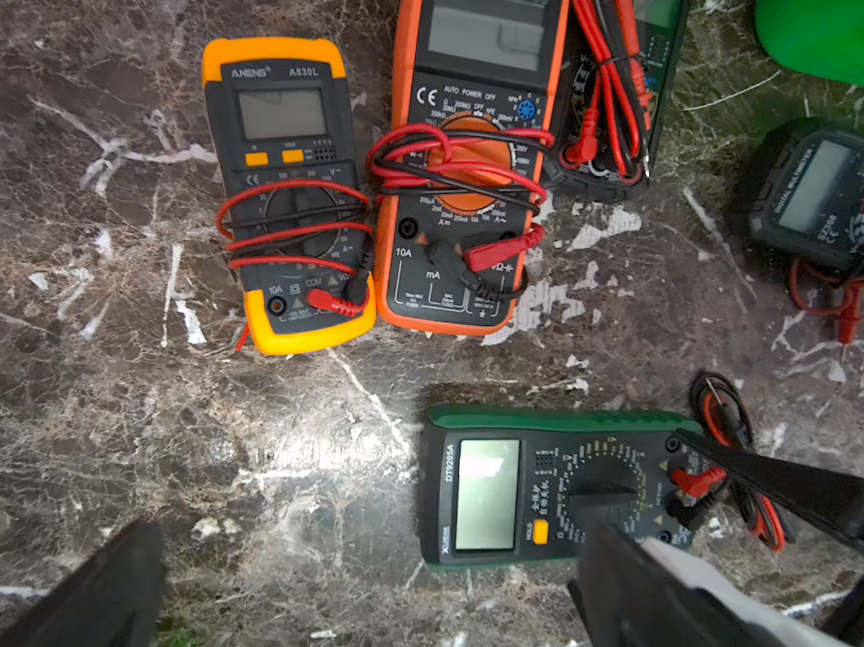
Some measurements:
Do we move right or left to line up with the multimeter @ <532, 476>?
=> Right
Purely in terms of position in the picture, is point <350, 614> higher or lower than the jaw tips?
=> Lower
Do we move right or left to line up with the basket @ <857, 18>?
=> Right
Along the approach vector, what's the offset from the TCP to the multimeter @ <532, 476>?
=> Approx. 4.8 inches
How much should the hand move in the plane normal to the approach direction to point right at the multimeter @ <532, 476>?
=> Right 3.7 inches, then down 4.5 inches
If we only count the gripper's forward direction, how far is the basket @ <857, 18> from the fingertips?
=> Approx. 6.8 inches
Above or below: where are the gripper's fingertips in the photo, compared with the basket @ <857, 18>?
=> Below
